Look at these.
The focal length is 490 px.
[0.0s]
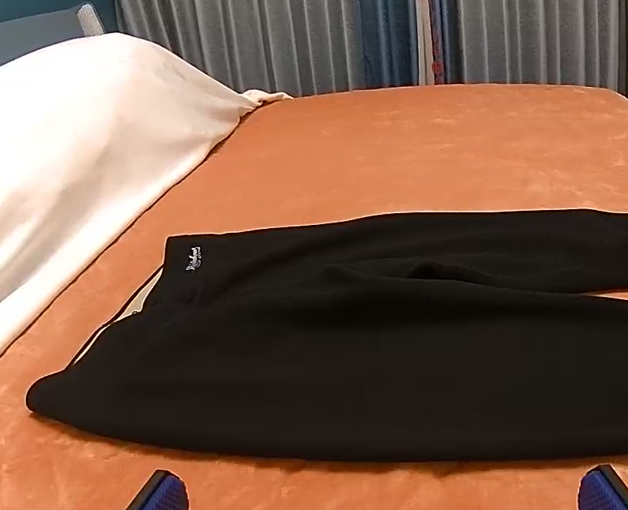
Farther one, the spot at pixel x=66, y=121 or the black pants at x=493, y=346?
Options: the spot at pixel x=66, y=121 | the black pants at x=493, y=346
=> the spot at pixel x=66, y=121
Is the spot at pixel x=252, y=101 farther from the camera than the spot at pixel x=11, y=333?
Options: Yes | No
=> Yes
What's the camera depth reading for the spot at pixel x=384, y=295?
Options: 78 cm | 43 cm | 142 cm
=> 43 cm
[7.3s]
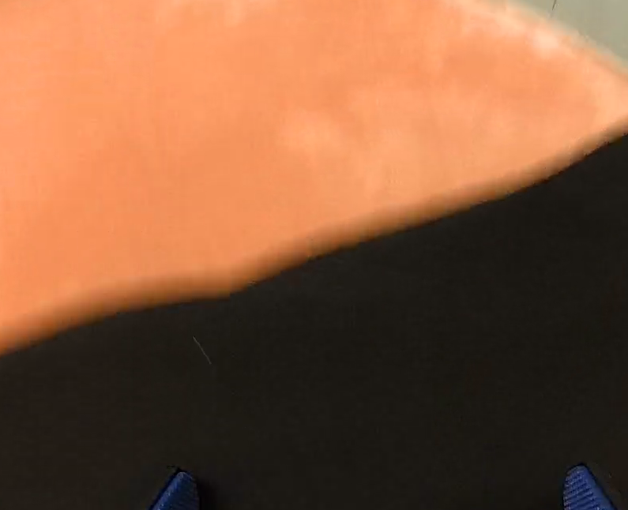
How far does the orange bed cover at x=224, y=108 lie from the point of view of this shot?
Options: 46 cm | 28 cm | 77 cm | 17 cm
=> 28 cm
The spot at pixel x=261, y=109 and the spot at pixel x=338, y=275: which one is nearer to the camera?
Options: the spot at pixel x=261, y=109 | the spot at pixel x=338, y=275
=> the spot at pixel x=338, y=275
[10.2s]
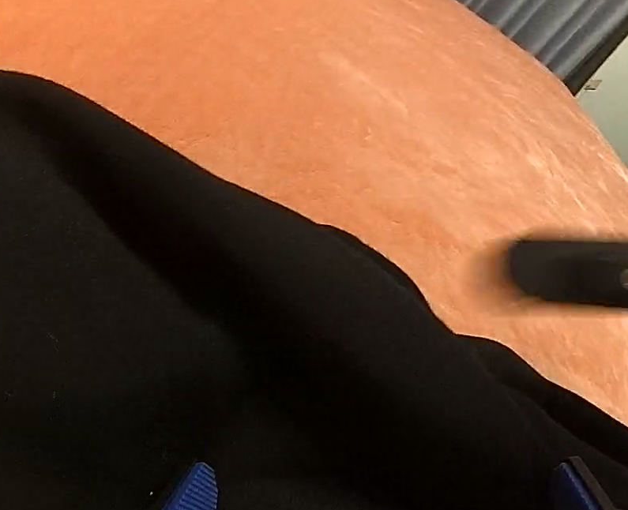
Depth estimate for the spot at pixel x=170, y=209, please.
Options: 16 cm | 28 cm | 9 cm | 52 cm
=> 16 cm
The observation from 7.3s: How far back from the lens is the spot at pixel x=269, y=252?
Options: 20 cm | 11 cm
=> 20 cm
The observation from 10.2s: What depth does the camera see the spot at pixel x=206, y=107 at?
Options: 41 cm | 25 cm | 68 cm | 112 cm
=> 25 cm
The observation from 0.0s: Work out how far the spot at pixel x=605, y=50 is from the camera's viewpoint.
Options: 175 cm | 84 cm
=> 175 cm
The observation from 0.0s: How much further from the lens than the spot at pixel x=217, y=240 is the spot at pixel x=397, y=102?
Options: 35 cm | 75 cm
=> 75 cm
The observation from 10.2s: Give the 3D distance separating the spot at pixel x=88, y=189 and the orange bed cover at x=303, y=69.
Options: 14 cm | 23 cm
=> 23 cm
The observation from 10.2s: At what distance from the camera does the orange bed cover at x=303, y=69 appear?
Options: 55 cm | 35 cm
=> 35 cm
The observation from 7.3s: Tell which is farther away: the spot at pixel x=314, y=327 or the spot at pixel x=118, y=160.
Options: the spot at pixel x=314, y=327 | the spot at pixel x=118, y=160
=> the spot at pixel x=118, y=160
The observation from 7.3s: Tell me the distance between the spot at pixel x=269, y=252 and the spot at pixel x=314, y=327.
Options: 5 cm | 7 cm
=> 5 cm
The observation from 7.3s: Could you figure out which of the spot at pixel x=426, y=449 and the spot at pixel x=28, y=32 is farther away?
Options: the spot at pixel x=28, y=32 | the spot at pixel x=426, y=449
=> the spot at pixel x=28, y=32
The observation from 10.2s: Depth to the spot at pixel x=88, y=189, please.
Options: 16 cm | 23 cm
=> 16 cm
